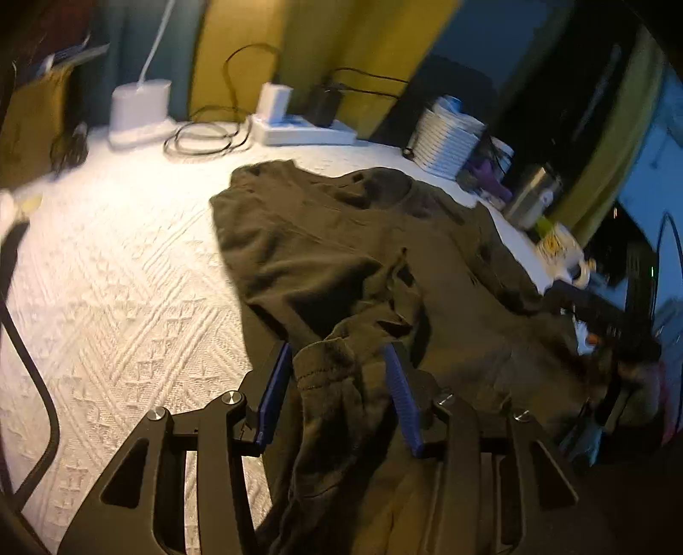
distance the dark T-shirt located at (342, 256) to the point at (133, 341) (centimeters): 16.3
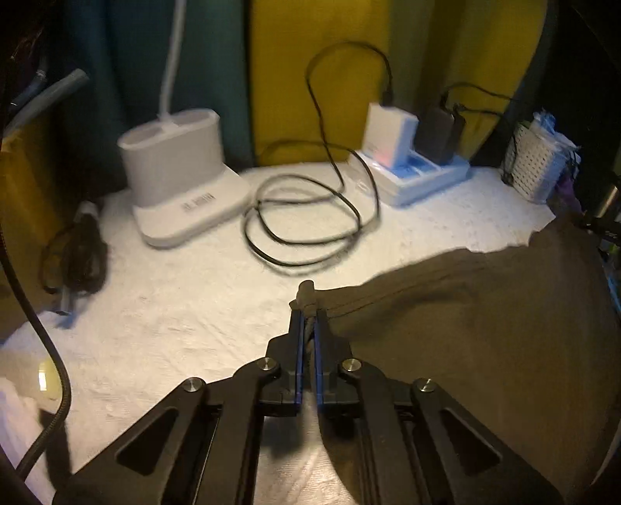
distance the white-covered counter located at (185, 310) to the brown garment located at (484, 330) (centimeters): 18.6
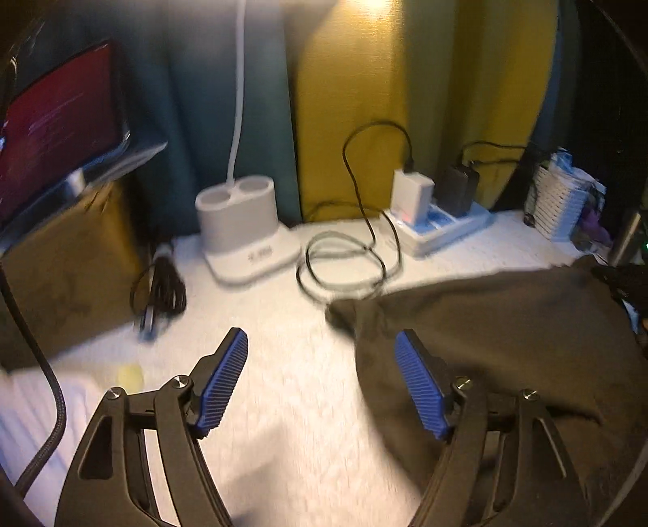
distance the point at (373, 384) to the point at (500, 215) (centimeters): 40.7
